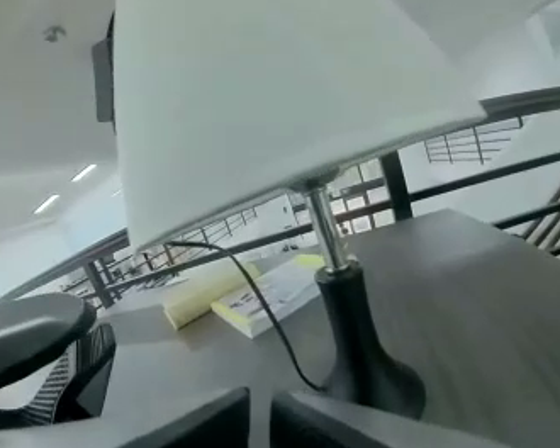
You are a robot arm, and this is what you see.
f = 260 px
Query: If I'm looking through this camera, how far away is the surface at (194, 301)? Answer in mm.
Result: Roughly 511mm from the viewpoint.
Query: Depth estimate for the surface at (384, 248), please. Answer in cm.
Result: Depth: 55.1cm.
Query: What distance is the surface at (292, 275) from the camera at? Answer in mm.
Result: Looks like 517mm.
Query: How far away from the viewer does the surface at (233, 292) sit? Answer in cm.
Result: Maybe 53.4cm.
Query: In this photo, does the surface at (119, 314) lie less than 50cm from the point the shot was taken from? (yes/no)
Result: No.
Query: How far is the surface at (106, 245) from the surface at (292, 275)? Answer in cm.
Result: Best guess: 102.8cm.
